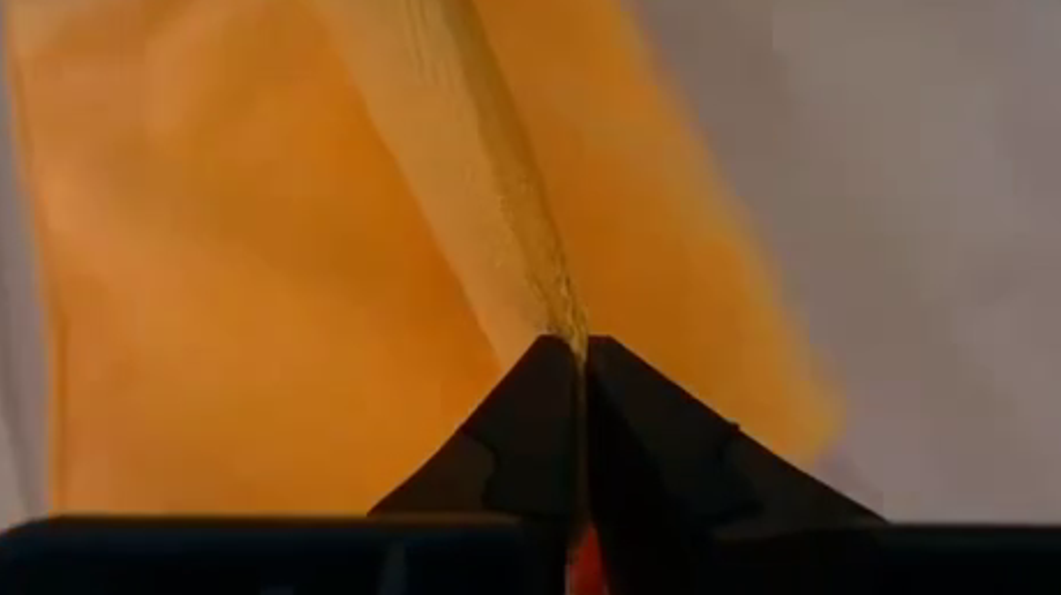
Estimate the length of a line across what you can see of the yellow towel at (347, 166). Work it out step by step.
Physical size ≈ 18.1 cm
Endpoints: (30, 198), (691, 133)
Apparent size = √((691 - 30)² + (198 - 133)²) = 664 px
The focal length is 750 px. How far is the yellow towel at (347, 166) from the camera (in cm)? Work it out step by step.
Distance = focal length × physical size / apparent size = 750 × 18.1 / 664 = 20.4 cm
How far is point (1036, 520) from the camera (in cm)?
18.6
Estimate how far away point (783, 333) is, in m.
0.193
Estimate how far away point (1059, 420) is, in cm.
18.8
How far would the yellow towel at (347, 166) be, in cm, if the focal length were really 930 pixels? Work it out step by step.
Distance = focal length × physical size / apparent size = 930 × 18.1 / 664 = 25.4 cm
